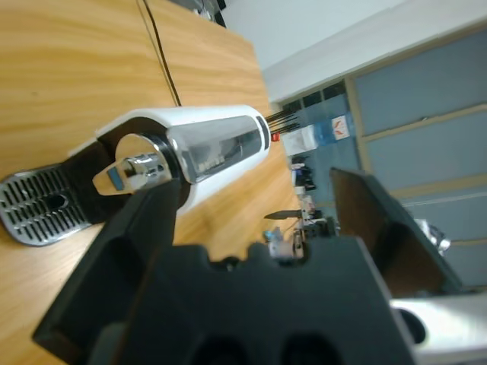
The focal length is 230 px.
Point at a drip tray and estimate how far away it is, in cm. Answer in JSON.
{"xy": [41, 212], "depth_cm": 24.6}
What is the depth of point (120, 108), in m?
0.379
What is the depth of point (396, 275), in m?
0.078
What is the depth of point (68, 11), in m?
0.327
